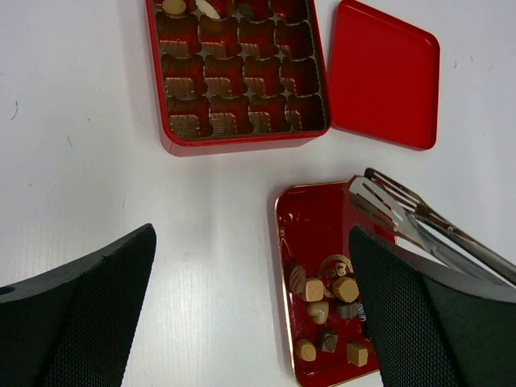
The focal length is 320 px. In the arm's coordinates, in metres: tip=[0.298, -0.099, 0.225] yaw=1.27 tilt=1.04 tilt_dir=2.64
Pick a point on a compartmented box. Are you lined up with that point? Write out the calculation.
Compartmented box: pixel (243, 145)
Going straight down, the gripper lands at: (191, 236)
Error right in the image ~ 0.046 m
Error up in the image ~ 0.094 m
Image right, in the arm's axes = (cos(yaw), sin(yaw)) = (cos(1.27), sin(1.27)) = (0.296, 0.955)
Image up, in the arm's axes = (-sin(yaw), cos(yaw)) = (-0.955, 0.296)
Move = error right * image right + error up * image up = 0.046 * (0.296, 0.955) + 0.094 * (-0.955, 0.296) = (-0.076, 0.072) m
Target = tip + move = (0.298, -0.099) + (-0.076, 0.072) = (0.222, -0.027) m
Distance to move = sqrt((-0.076)**2 + 0.072**2) = 0.105 m
Lined up (within 0.02 m)? 0.105 >= 0.02, so no
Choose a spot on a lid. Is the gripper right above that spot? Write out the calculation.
Lid: pixel (383, 76)
Going straight down, the gripper lands at: (191, 236)
Error right in the image ~ 0.264 m
Error up in the image ~ 0.224 m
Image right, in the arm's axes = (cos(yaw), sin(yaw)) = (cos(1.27), sin(1.27)) = (0.296, 0.955)
Image up, in the arm's axes = (-sin(yaw), cos(yaw)) = (-0.955, 0.296)
Move = error right * image right + error up * image up = 0.264 * (0.296, 0.955) + 0.224 * (-0.955, 0.296) = (-0.136, 0.318) m
Target = tip + move = (0.298, -0.099) + (-0.136, 0.318) = (0.162, 0.219) m
Distance to move = sqrt((-0.136)**2 + 0.318**2) = 0.346 m
Lined up (within 0.02 m)? 0.346 >= 0.02, so no
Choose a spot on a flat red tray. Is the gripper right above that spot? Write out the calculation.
Flat red tray: pixel (310, 218)
Going straight down, the gripper lands at: (191, 236)
Error right in the image ~ 0.145 m
Error up in the image ~ 0.021 m
Image right, in the arm's axes = (cos(yaw), sin(yaw)) = (cos(1.27), sin(1.27)) = (0.296, 0.955)
Image up, in the arm's axes = (-sin(yaw), cos(yaw)) = (-0.955, 0.296)
Move = error right * image right + error up * image up = 0.145 * (0.296, 0.955) + 0.021 * (-0.955, 0.296) = (0.023, 0.145) m
Target = tip + move = (0.298, -0.099) + (0.023, 0.145) = (0.321, 0.046) m
Distance to move = sqrt(0.023**2 + 0.145**2) = 0.147 m
Lined up (within 0.02 m)? 0.147 >= 0.02, so no
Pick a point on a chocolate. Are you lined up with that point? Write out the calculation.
Chocolate: pixel (314, 290)
Going straight down, the gripper lands at: (191, 236)
Error right in the image ~ 0.146 m
Error up in the image ~ -0.065 m
Image right, in the arm's axes = (cos(yaw), sin(yaw)) = (cos(1.27), sin(1.27)) = (0.296, 0.955)
Image up, in the arm's axes = (-sin(yaw), cos(yaw)) = (-0.955, 0.296)
Move = error right * image right + error up * image up = 0.146 * (0.296, 0.955) + (-0.065) * (-0.955, 0.296) = (0.105, 0.120) m
Target = tip + move = (0.298, -0.099) + (0.105, 0.120) = (0.403, 0.021) m
Distance to move = sqrt(0.105**2 + 0.120**2) = 0.159 m
Lined up (within 0.02 m)? 0.159 >= 0.02, so no
